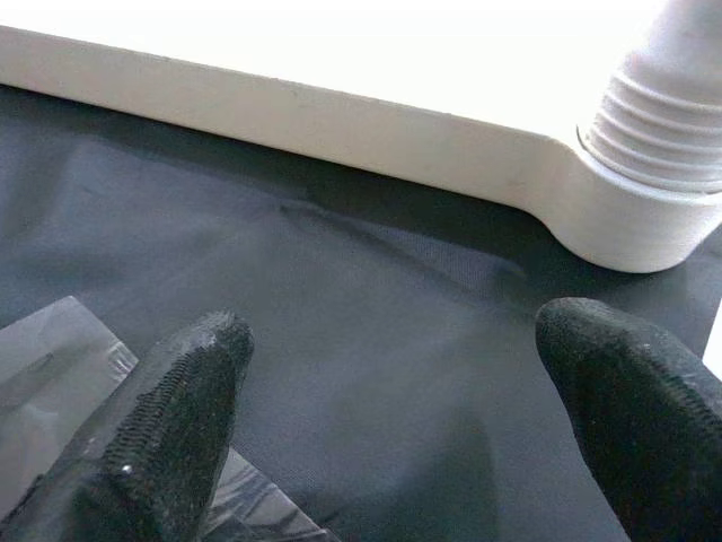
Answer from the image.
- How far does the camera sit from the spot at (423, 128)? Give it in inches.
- 5.9 in
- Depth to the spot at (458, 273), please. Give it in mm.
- 154 mm
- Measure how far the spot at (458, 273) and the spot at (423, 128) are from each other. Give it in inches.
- 1.9 in
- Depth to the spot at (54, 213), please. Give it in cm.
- 17.2 cm
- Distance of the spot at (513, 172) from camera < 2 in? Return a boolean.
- false
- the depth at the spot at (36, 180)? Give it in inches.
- 7.2 in
